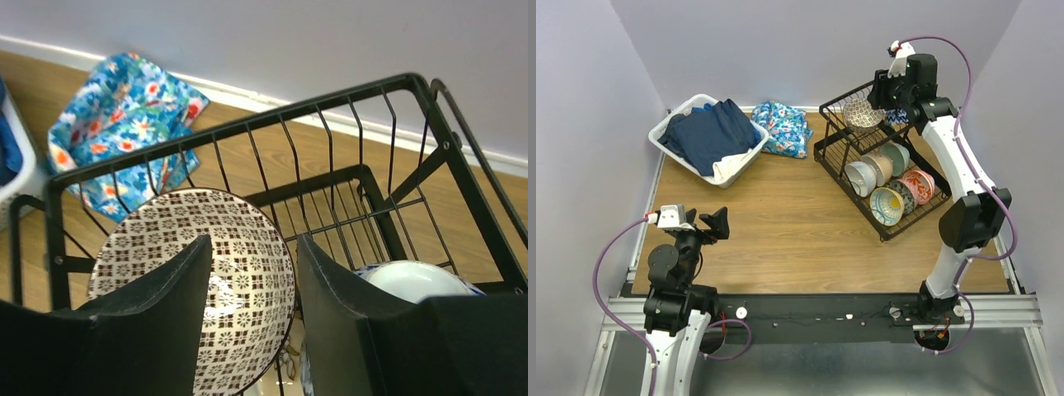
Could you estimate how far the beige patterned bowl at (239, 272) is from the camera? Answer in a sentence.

Judging by eye, the beige patterned bowl at (239, 272) is 211 mm from the camera.

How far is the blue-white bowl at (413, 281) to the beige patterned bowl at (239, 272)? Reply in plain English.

Straight-line distance, the blue-white bowl at (413, 281) to the beige patterned bowl at (239, 272): 105 mm.

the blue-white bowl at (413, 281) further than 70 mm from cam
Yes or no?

Yes.

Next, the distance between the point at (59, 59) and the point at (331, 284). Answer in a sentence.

A string stretched from the point at (59, 59) to the point at (331, 284) would measure 674 mm.

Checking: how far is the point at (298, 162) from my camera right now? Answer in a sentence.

Measured from the camera, the point at (298, 162) is 469 mm away.

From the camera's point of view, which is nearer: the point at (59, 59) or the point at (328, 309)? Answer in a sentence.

Depth-wise, of the point at (59, 59) and the point at (328, 309), the nearer is the point at (328, 309).

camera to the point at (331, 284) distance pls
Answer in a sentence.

Relative to the camera, the point at (331, 284) sits at a depth of 89 mm.

